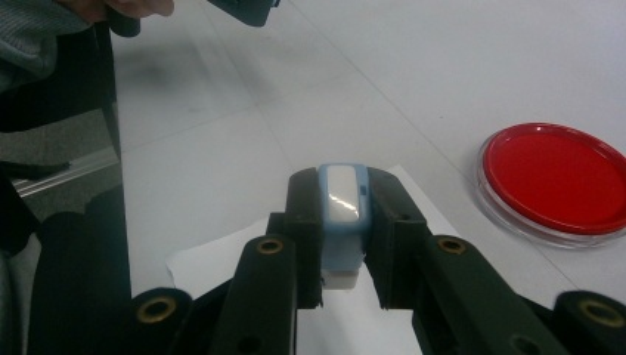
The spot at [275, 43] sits 31.4 cm from the camera.
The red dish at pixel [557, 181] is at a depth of 17.4 cm.
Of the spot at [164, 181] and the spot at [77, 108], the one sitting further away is the spot at [77, 108].
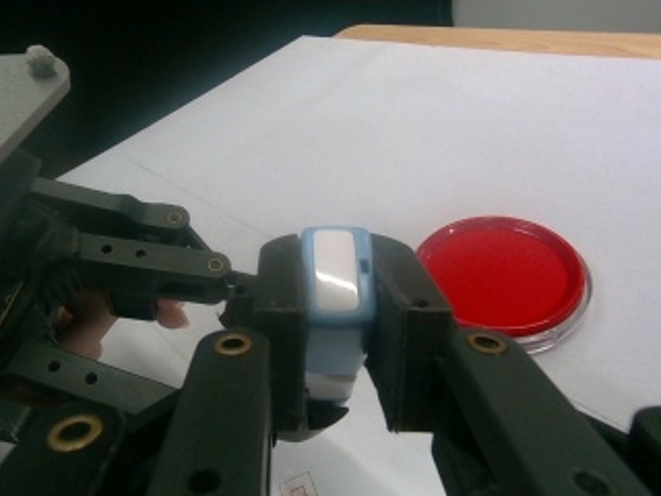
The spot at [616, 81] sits 34.8 cm from the camera.
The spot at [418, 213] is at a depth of 28.4 cm.
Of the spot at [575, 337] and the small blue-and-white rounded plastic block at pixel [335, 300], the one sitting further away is the spot at [575, 337].
